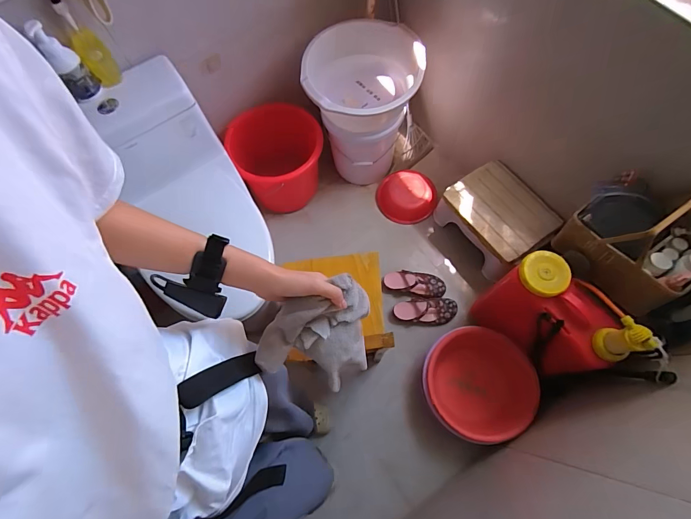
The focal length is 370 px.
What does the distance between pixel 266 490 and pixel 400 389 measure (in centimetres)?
80.5

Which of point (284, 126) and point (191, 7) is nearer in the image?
point (191, 7)

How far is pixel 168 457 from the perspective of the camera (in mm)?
276

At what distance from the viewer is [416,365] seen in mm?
1322

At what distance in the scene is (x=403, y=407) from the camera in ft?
4.226

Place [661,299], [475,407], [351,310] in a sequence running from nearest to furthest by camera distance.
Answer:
[351,310] → [661,299] → [475,407]

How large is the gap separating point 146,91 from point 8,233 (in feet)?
3.372

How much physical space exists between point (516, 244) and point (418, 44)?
749 mm

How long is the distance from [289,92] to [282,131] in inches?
5.97

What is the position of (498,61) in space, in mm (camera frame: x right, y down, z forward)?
(583, -755, 1391)

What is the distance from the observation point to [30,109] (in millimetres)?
199

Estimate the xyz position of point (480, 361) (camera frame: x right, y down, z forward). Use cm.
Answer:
(45.9, 34.7, 124.1)

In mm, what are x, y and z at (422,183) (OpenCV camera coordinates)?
(315, -310, 1488)

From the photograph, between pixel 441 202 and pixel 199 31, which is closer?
pixel 199 31

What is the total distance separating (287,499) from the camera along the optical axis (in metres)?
0.627

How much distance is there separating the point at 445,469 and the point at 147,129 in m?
1.384

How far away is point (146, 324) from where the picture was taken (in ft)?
0.876

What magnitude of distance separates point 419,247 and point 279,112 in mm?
778

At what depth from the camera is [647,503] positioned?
68.6 cm

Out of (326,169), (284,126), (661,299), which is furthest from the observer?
(326,169)

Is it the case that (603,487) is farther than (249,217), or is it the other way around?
(249,217)

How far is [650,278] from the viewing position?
0.895 m

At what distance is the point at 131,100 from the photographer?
3.328 ft
